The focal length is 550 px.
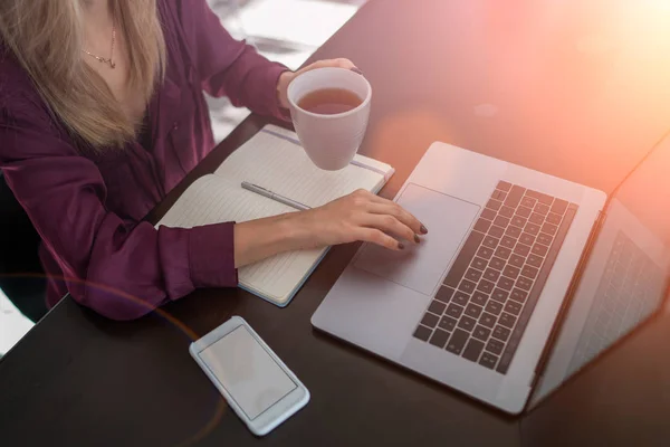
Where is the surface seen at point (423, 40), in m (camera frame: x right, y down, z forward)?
(0.17, -0.35, 1.06)

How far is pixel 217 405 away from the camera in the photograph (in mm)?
601

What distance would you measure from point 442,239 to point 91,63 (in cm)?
64

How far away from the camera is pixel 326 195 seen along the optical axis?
79 centimetres

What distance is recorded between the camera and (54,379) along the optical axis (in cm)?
64

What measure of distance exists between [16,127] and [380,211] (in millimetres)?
481

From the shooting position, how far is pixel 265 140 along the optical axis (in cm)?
89

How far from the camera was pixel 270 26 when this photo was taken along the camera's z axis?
2402 mm

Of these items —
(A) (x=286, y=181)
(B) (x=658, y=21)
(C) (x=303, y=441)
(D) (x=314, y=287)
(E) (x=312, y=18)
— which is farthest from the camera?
(E) (x=312, y=18)

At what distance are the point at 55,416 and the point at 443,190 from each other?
1.83 feet

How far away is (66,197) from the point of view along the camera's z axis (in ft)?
2.33

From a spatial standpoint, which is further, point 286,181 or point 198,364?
point 286,181

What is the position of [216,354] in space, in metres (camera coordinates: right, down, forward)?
(-0.14, 0.15, 0.63)

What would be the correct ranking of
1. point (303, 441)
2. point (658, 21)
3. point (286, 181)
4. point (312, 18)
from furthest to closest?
1. point (312, 18)
2. point (658, 21)
3. point (286, 181)
4. point (303, 441)

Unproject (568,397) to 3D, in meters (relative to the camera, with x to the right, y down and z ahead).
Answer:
(0.21, 0.15, 0.49)

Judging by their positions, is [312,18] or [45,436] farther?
[312,18]

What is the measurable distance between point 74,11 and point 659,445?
80 cm

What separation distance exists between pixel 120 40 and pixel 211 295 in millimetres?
518

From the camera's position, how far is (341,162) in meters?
0.79

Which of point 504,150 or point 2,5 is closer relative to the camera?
point 2,5

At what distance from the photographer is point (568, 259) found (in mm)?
686

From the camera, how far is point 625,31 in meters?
1.02

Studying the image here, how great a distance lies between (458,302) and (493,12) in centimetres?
70
